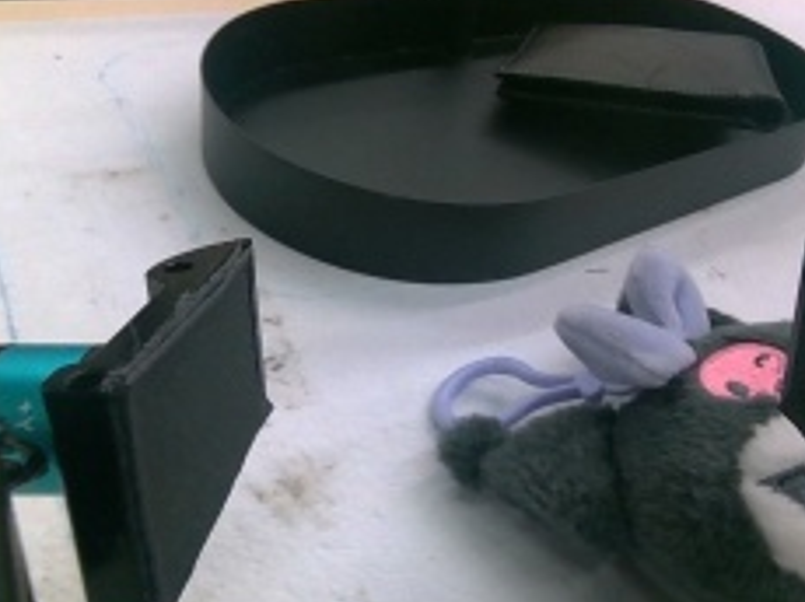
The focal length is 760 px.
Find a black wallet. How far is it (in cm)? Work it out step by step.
Location: (645, 71)
Opposite edges: (514, 57), (775, 84)
Span in the image = √((775 - 514)² + (84 - 57)²) = 262 px
Physical span ≈ 10.9 cm
Distance = focal length × physical span / span in the image = 760 × 10.9 / 262 = 31.6 cm
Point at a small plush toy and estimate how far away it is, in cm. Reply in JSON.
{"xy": [666, 470], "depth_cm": 14.4}
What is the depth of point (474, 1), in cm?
34.9
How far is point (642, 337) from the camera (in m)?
0.158
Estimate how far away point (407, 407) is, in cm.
19.6
